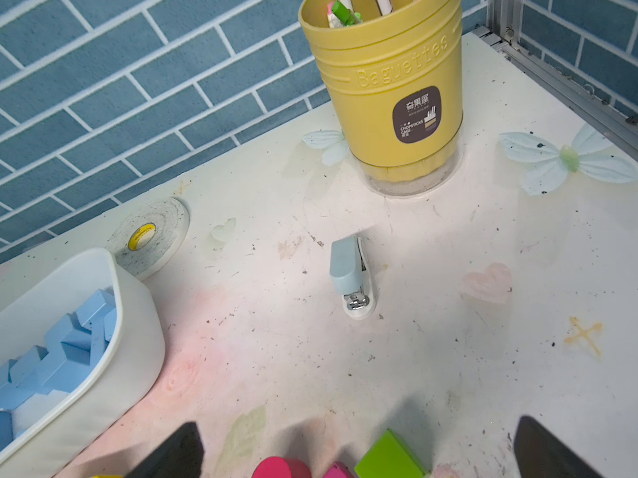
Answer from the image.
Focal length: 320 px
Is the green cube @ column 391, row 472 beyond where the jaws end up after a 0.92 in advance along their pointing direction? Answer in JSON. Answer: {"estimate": true}
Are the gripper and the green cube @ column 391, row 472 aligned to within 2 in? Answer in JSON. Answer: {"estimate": false}
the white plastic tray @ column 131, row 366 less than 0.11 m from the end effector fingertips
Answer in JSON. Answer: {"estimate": false}
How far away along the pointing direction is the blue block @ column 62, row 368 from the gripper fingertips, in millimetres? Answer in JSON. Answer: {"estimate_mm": 165}
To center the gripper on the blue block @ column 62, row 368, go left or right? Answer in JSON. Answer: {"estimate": "left"}
